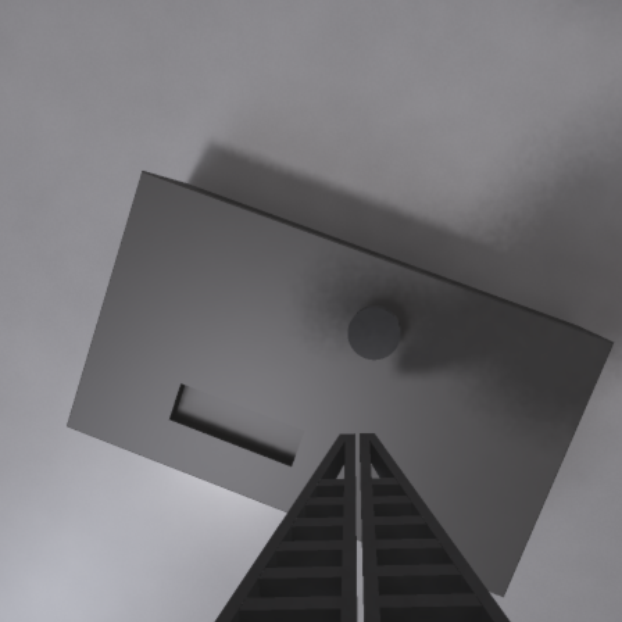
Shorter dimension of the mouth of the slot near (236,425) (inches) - 0.5 inches
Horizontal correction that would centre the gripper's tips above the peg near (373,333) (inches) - 0.9 inches
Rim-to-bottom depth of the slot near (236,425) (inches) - 0.2 inches
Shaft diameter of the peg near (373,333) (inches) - 0.6 inches
